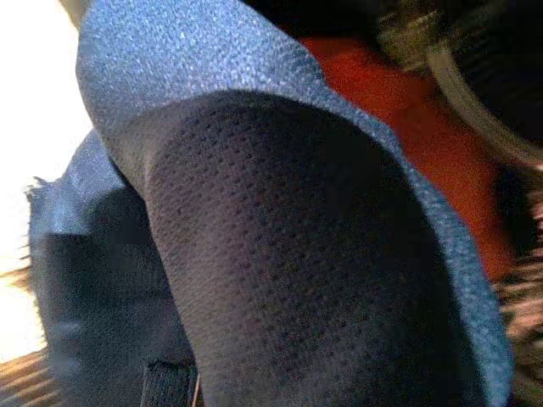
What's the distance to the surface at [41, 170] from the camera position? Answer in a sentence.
The estimated depth of the surface at [41, 170] from the camera is 159 millimetres.
